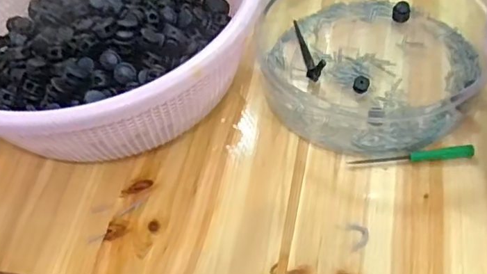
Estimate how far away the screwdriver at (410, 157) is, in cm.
39.9
